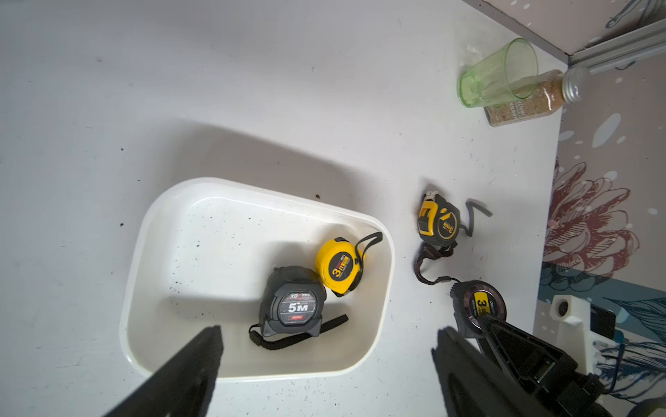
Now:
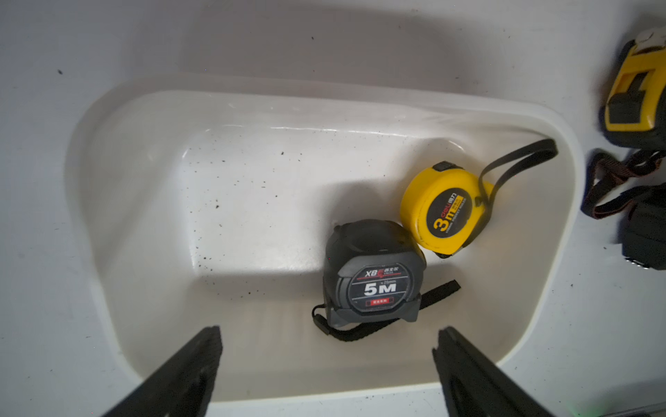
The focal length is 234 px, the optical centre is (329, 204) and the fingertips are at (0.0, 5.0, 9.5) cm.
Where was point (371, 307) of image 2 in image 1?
[291, 321]
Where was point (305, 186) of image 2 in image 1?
[259, 240]
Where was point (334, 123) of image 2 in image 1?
[283, 207]
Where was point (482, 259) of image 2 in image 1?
[360, 299]
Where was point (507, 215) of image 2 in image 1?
[370, 271]
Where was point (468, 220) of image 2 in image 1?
[351, 272]
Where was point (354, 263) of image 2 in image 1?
[285, 288]
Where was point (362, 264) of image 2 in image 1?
[289, 289]
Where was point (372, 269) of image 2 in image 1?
[295, 293]
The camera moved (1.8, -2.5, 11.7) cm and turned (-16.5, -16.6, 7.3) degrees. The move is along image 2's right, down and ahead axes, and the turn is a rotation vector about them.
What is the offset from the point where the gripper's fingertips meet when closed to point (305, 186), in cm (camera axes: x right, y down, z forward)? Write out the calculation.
Match in image 1: (259, 240)
Lens distortion: small
With the camera's turn undone = (259, 240) rotated by (16.5, 16.6, -7.3) degrees = (330, 176)
Parallax in x = 330 - 305 = 25 px
Pixels from centre = 330 - 329 = 1 px
Depth = (focal length * move right - pixels from centre * move ahead) / parallax = (234 * 1.8 - 1 * 11.7) / 25 = (421.2 - 11.7) / 25 = 409.5 / 25 = 16.4 cm
Right of the camera = (x - centre x) * depth / focal length = (305 - 329) * 16.4 / 234 = -1.7 cm
Down from the camera = (y - centre y) * depth / focal length = (186 - 204) * 16.4 / 234 = -1.3 cm
From the fingertips = (right, down, depth) - fingertips = (-1.7, -1.3, 16.4) - (0.0, 5.0, 9.5) = (-1.7, -6.3, 6.9) cm
Between the fingers? no
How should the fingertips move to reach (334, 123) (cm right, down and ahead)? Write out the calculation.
Match in image 1: (283, 207)
Lens distortion: small, but non-square pixels can throw off triangulation
Depth by eye: about 15.8 cm
Right of the camera: about 0.4 cm
Down from the camera: about -5.1 cm
From the fingertips = (right, down, depth) - fingertips = (0.4, -5.1, 15.8) - (0.0, 5.0, 9.5) = (0.4, -10.1, 6.3) cm
Between the fingers? no
